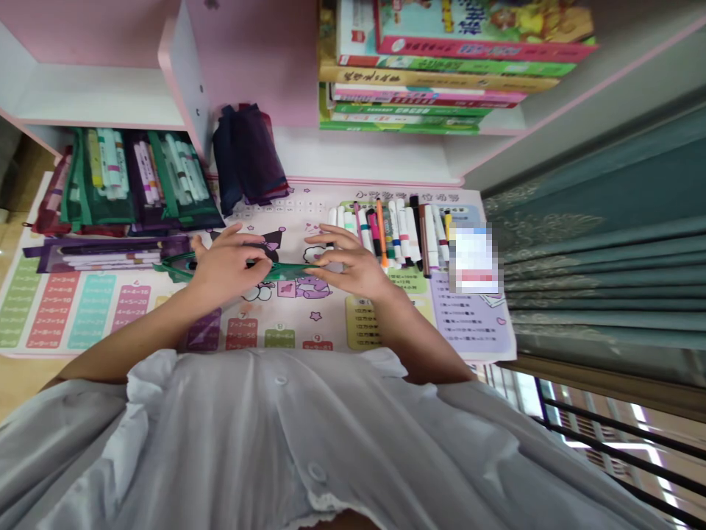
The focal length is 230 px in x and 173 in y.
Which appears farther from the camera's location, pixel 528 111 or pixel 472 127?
pixel 528 111

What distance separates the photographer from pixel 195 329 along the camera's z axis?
289 mm

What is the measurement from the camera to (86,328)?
22.4cm

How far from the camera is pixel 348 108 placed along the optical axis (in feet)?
0.94

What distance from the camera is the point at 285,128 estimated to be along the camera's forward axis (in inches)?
17.71

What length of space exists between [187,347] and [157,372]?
0.496 ft

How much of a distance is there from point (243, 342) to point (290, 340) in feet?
0.23

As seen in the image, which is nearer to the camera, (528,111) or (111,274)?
(111,274)

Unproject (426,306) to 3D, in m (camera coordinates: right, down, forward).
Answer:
(0.112, 0.092, 0.453)

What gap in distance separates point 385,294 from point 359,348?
138mm

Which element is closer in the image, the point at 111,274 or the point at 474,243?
the point at 111,274

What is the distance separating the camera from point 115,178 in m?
0.23

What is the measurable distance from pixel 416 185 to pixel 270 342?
0.48 m

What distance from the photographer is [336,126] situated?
12.53 inches

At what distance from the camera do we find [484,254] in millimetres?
519

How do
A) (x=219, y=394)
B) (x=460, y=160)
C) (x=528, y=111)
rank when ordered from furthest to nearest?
(x=460, y=160), (x=528, y=111), (x=219, y=394)

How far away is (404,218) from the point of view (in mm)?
436

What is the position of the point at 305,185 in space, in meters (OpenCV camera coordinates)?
(-0.087, -0.199, 0.427)

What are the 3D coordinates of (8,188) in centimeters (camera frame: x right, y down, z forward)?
(-149.5, -46.9, 55.0)

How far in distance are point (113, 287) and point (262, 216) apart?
0.960 feet

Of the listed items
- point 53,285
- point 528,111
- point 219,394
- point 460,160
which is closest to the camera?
point 219,394

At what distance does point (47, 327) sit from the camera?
0.660 ft

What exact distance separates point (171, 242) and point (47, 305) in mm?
229
